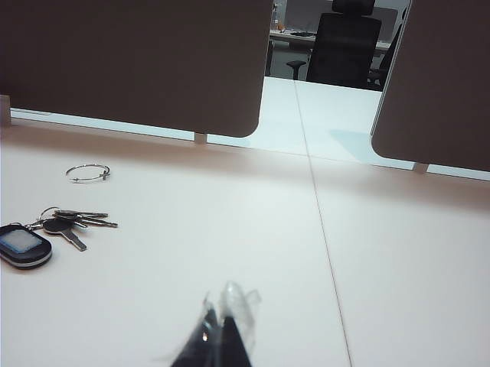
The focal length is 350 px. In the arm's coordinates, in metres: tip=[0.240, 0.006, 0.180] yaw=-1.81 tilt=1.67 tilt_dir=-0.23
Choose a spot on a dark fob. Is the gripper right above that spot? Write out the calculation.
Dark fob: at (24, 245)
Going straight down, the gripper lands: below the image
Gap right in the image ≈ -0.199 m
Gap up in the image ≈ 0.208 m
Image right, in the arm's axes = (cos(yaw), sin(yaw)) = (cos(-1.81), sin(-1.81)) = (-0.237, -0.972)
Image up, in the arm's axes = (-sin(yaw), cos(yaw)) = (0.972, -0.237)
Move = gap right · image right + gap up · image up = -0.199 · (-0.237, -0.972) + 0.208 · (0.972, -0.237) = (0.249, 0.144) m
Goal = tip + move = (0.240, 0.006) + (0.249, 0.144) = (0.489, 0.150) m
Distance to move = √(0.249² + 0.144²) = 0.288 m
Lined up (within 0.02 m)? 0.288 ≥ 0.02, so no
